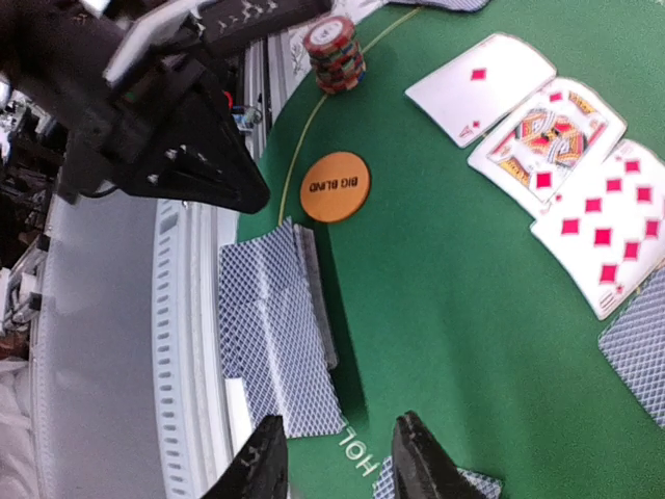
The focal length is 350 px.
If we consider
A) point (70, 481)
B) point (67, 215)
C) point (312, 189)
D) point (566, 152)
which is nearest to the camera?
point (566, 152)

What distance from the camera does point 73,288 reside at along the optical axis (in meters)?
0.40

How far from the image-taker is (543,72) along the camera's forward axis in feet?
0.57

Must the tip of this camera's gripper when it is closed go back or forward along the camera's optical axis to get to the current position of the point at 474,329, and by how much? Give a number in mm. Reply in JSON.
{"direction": "forward", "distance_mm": 69}

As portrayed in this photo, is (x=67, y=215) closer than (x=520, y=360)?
No

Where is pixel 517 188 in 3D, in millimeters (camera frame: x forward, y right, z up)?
(166, 95, 31)

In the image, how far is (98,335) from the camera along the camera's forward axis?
1.078 feet

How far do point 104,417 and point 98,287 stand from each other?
0.15m

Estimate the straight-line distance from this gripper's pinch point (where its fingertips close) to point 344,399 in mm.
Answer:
95

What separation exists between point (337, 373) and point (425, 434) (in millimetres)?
117

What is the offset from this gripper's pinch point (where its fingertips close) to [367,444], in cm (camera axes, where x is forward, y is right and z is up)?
(7.6, 1.6, -5.3)

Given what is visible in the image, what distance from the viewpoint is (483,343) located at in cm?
15.8

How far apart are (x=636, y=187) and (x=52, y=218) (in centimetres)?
81.6

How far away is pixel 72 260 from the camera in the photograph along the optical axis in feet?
1.39

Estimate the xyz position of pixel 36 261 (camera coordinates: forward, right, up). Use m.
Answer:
(0.521, -0.580, -0.027)

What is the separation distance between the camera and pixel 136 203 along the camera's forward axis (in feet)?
1.17

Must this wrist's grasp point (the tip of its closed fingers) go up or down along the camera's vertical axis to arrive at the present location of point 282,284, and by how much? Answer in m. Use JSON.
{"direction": "up", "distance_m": 0.031}

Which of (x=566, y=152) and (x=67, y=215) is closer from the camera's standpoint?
(x=566, y=152)

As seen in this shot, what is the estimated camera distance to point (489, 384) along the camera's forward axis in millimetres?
151

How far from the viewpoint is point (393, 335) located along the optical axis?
0.18m

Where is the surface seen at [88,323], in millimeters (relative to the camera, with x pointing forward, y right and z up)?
(347, -294, -91)

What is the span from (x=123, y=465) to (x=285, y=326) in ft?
0.83

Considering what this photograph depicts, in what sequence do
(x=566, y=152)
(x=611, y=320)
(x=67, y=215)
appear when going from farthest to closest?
(x=67, y=215) > (x=566, y=152) > (x=611, y=320)

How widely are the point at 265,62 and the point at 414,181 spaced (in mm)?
228

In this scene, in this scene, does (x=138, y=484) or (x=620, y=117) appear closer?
(x=620, y=117)

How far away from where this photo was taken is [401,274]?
0.620 ft

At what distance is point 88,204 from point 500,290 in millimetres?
540
